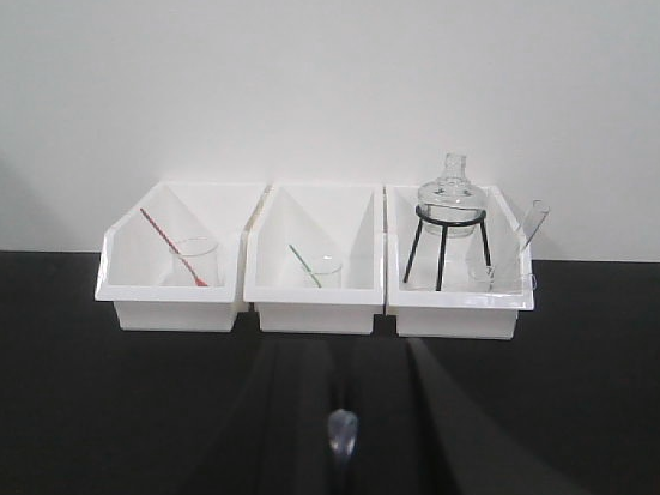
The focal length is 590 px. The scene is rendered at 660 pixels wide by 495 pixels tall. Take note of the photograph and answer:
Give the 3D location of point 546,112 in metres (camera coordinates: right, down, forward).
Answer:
(0.284, -0.177, 0.764)

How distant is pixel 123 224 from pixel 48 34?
11.03 inches

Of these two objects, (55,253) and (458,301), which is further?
(55,253)

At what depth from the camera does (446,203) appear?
0.66 m

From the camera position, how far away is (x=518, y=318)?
2.321 feet

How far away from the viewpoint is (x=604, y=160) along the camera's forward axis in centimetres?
78.7

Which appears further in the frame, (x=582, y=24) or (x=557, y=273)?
(x=557, y=273)

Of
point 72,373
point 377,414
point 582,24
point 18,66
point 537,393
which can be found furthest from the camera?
point 18,66

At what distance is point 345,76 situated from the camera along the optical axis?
758 millimetres

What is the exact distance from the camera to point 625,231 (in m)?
0.83

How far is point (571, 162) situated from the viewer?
791 millimetres

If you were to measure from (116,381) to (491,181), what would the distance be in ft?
1.75

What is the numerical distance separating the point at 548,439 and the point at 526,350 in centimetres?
13.6

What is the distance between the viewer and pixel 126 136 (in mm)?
807

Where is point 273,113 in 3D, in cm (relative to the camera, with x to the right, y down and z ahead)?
(-7.5, -17.9, 78.4)

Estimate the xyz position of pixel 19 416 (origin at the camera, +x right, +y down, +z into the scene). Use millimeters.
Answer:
(-286, 156, 561)

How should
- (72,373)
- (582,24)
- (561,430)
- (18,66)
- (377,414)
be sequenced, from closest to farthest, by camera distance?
(377,414)
(561,430)
(72,373)
(582,24)
(18,66)

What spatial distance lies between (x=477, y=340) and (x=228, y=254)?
29.8 centimetres

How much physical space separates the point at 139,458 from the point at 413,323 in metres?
0.31

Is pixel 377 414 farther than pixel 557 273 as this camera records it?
No

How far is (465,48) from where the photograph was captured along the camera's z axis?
735mm

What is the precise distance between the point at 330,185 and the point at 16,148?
43.5 cm

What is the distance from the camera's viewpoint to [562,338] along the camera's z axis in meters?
0.67
